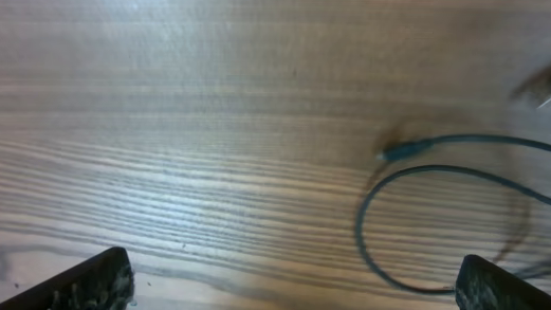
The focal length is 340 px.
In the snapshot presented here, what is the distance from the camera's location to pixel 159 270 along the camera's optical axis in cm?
32.1

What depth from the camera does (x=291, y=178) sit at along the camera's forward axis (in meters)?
0.270

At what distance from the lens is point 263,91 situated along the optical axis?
0.816ft

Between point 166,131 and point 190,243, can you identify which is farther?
point 190,243

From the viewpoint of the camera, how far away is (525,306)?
0.216 ft

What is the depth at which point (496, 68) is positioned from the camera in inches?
8.71

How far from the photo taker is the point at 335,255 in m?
0.291

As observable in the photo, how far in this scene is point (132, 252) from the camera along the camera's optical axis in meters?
0.317

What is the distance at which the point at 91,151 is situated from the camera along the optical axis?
0.285m

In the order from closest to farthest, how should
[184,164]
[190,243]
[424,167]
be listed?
[424,167], [184,164], [190,243]

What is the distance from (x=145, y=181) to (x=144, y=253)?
0.072 metres

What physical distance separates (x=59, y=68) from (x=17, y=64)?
1.29 inches

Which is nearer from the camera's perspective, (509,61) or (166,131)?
(509,61)

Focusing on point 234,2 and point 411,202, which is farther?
point 411,202

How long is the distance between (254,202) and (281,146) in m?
0.054

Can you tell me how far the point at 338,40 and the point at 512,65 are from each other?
0.390ft

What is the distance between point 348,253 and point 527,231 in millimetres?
144

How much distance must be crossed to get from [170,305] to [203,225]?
0.099 metres

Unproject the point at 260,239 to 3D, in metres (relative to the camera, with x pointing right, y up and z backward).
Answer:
(-0.012, -0.072, -0.295)

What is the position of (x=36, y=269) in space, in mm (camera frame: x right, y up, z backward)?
(-224, -107, -339)

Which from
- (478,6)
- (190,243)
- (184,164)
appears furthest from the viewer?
(190,243)

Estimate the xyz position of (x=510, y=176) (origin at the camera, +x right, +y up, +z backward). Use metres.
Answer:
(0.178, -0.016, -0.246)

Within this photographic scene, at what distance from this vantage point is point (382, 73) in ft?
0.764
